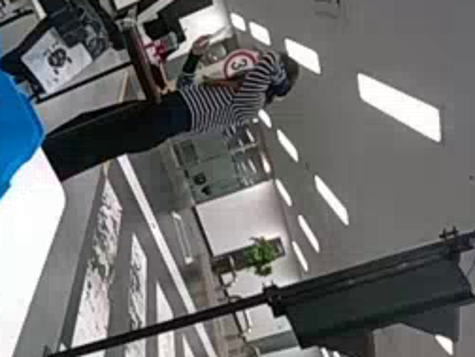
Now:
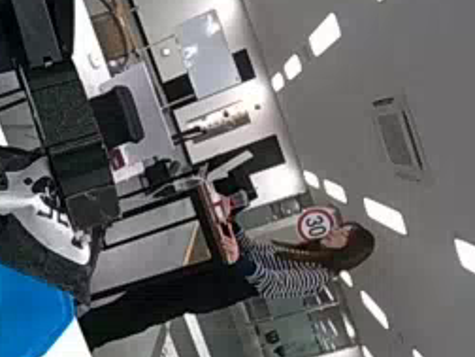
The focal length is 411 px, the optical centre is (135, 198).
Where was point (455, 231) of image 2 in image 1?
[360, 67]
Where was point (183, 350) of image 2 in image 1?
[122, 193]
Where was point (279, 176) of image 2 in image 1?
[208, 19]
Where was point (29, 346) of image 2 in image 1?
[17, 154]
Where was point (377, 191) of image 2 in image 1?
[298, 32]
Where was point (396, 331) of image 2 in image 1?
[304, 162]
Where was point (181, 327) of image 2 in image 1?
[118, 174]
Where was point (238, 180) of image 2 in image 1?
[168, 21]
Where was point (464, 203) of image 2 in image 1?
[370, 39]
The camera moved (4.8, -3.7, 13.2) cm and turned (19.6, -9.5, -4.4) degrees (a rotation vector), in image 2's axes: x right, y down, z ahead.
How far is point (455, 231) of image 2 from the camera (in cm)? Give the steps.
Same point in image 1: (360, 67)
Lens distortion: small
Corrected for the turn = (360, 67) rotated by (-19.6, 9.5, 4.4) degrees = (451, 227)
Disparity in x = 451 - 455 = -4 px, too small to triangulate
Depth by eye ≈ 335.1 cm
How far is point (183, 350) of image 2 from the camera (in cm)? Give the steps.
Same point in image 1: (122, 193)
Lens distortion: small
Corrected for the turn = (122, 193) rotated by (-19.6, 9.5, 4.4) degrees = (187, 341)
Disparity in y = 341 - 350 = -9 px, too small to triangulate
Depth by eye ≈ 410.2 cm
